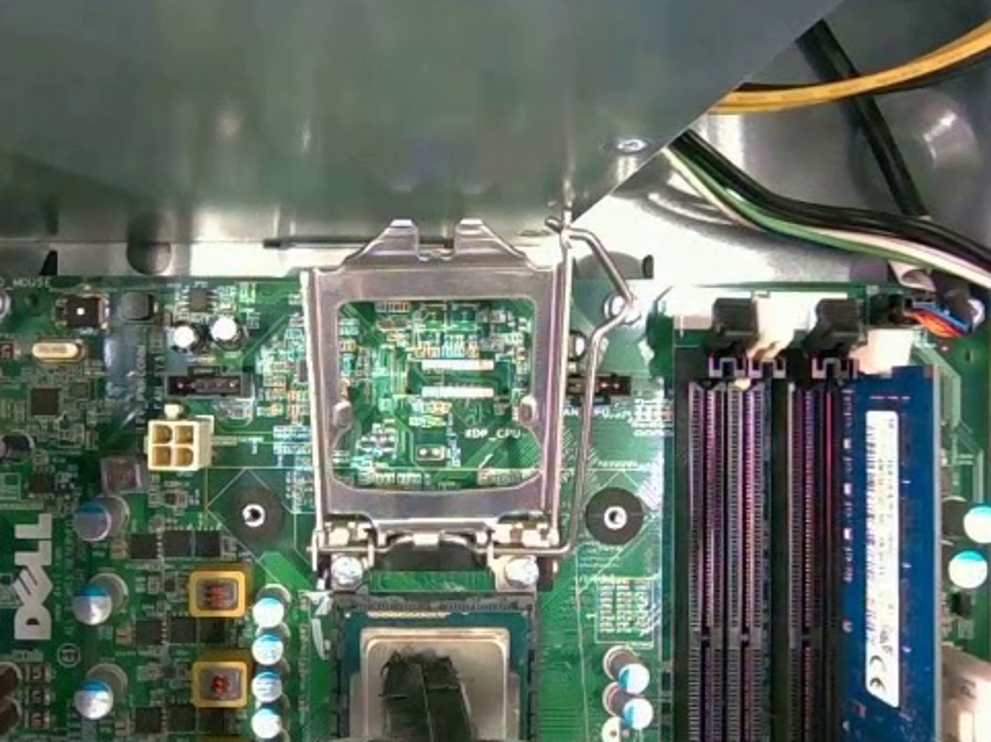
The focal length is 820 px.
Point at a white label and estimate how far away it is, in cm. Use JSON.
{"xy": [883, 422], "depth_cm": 15.2}
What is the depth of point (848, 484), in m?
0.163
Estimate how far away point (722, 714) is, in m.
0.168
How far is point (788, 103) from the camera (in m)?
0.138
